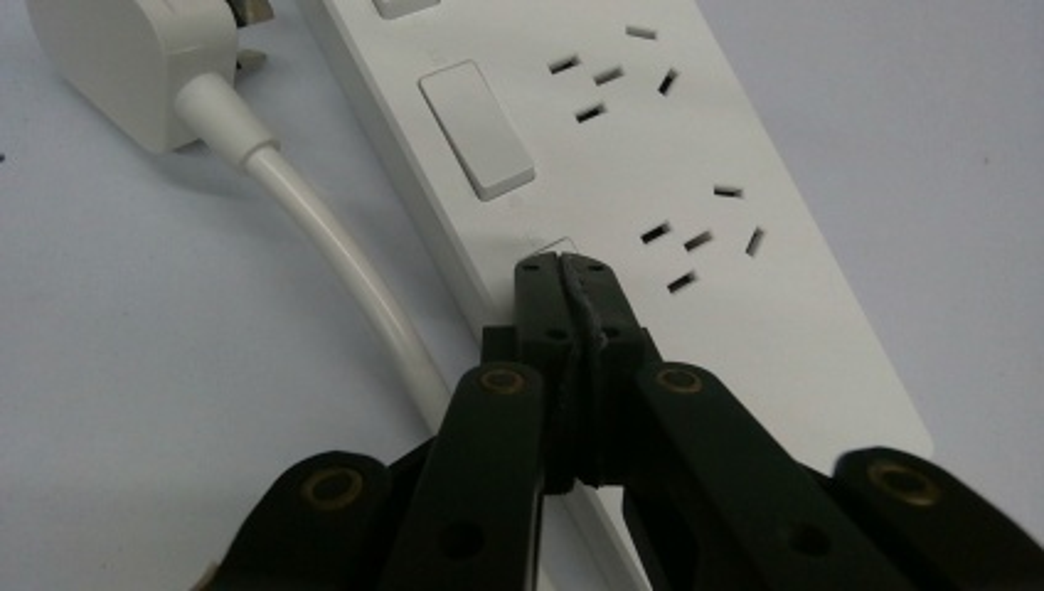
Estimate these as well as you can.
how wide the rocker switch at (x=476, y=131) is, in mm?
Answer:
13 millimeters
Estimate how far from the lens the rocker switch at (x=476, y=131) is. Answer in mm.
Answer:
114 millimeters
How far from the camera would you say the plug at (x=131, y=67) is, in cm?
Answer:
9.9 centimeters
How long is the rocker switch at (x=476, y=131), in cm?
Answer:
3.0 centimeters
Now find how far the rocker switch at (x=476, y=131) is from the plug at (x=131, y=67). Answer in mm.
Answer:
65 millimeters
